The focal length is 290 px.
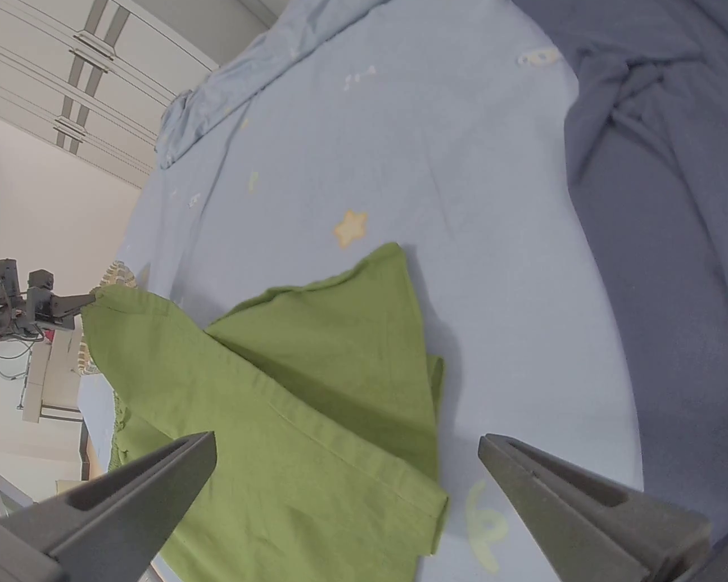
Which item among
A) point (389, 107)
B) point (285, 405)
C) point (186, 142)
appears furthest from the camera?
point (186, 142)

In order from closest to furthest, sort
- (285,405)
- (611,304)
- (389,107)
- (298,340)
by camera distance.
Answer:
1. (611,304)
2. (285,405)
3. (298,340)
4. (389,107)

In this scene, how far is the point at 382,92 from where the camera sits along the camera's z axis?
290mm

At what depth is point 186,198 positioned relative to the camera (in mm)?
559

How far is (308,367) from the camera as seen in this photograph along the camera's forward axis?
0.185 metres

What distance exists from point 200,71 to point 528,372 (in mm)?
1562

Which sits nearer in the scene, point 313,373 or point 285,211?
point 313,373

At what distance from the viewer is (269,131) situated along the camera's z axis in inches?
16.51

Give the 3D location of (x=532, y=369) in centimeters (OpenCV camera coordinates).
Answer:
(8.8, 4.0, 13.8)

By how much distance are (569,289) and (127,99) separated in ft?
6.339

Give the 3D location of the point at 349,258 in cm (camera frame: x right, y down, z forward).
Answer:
(-1.1, -2.6, 23.2)

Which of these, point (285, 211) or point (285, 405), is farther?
point (285, 211)

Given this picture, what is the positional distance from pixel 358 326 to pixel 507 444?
0.402 ft

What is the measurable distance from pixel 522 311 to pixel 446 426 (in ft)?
0.249

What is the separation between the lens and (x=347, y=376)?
0.559 ft

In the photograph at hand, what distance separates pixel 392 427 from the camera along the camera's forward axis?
0.151 metres

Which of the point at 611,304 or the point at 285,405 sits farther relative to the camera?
the point at 285,405

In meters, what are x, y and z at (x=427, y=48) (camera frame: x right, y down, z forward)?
(0.078, -0.279, 0.277)

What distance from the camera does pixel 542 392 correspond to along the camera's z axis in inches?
5.16

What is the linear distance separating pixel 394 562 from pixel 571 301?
6.87 inches

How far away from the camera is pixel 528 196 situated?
0.553ft

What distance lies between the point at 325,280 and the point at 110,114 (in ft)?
6.468

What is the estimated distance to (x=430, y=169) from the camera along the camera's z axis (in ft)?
0.716
